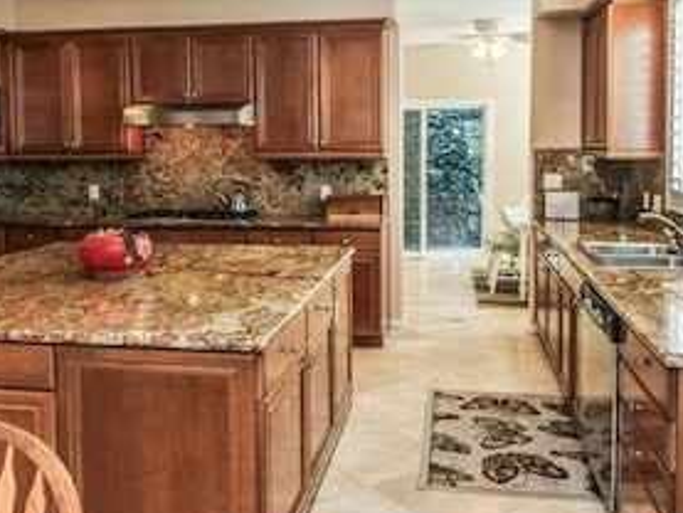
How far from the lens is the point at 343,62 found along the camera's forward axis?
5.53 metres

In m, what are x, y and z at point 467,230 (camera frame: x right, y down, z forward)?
(1.60, -0.35, 10.29)

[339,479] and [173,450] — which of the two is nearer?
[173,450]

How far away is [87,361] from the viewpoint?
7.66ft

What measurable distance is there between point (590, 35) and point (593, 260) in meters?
2.14

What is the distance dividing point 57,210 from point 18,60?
1.21m

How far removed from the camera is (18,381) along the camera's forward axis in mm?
2368

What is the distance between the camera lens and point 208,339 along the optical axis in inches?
87.6

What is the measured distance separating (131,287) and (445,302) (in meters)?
4.74

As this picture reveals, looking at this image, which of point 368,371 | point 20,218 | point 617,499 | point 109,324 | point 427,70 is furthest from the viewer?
point 427,70

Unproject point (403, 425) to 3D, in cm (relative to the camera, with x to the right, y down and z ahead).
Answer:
(30, 84, 410)

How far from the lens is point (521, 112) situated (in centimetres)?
994

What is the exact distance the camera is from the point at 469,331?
6.14 meters

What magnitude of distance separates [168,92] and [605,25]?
2.98 meters

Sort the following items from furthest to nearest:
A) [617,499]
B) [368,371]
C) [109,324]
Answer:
[368,371] → [617,499] → [109,324]

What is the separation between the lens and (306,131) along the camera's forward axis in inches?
222

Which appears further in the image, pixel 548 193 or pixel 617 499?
pixel 548 193

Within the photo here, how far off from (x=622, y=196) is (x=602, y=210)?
178 mm

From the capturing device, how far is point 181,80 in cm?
564

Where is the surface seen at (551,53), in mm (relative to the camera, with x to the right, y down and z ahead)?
(1465, -1435, 5567)

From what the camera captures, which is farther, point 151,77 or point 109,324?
point 151,77

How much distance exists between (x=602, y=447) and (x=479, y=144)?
7249 millimetres

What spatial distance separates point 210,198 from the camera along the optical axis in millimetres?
6149
